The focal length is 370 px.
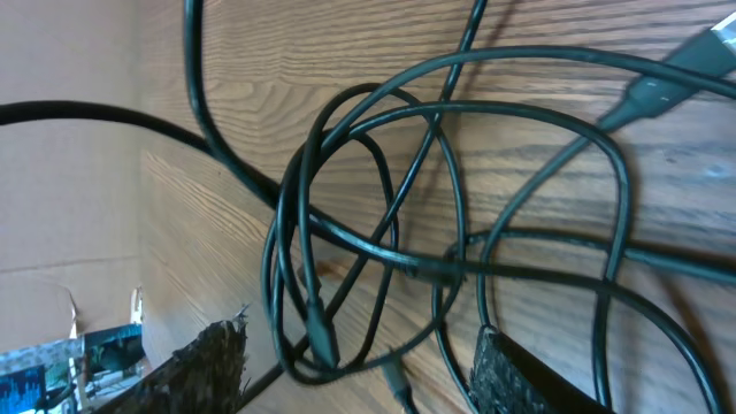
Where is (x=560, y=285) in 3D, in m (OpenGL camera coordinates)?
(0.080, -0.033, -0.152)

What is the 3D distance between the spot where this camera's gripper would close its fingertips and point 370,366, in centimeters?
14.1

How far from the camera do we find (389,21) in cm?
21.3

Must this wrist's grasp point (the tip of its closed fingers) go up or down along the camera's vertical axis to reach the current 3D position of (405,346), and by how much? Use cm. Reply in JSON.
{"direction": "down", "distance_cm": 4.4}

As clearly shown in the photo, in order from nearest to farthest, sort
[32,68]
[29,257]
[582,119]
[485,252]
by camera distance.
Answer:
1. [582,119]
2. [485,252]
3. [32,68]
4. [29,257]

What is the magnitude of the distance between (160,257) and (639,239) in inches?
26.89

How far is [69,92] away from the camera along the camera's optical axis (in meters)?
0.632

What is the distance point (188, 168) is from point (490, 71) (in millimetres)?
442

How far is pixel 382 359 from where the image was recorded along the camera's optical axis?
0.722ft

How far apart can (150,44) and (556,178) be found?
0.686 m

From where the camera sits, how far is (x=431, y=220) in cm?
19.9

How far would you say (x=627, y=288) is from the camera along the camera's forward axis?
0.441 ft

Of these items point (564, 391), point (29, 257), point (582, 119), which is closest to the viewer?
point (564, 391)

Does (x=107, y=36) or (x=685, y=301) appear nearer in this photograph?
(x=685, y=301)

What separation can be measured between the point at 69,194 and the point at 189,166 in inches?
13.39

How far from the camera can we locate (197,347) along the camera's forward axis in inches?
2.97

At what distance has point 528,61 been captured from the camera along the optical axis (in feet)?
0.514

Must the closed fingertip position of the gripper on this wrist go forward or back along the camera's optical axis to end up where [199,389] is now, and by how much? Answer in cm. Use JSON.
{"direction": "back", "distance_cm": 2.7}

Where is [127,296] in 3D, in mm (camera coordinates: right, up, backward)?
(-490, -188, -763)

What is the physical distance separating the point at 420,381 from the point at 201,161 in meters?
0.370

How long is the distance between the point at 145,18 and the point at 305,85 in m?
0.526

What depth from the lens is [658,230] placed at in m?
0.127

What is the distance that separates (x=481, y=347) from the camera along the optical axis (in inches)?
3.53

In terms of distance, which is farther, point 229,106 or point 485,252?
point 229,106

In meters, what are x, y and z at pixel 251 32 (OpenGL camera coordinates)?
(-0.104, 0.158, -0.341)

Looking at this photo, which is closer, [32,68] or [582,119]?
[582,119]

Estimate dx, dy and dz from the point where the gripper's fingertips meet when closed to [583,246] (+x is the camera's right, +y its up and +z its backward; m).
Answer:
(0.085, 0.019, -0.050)
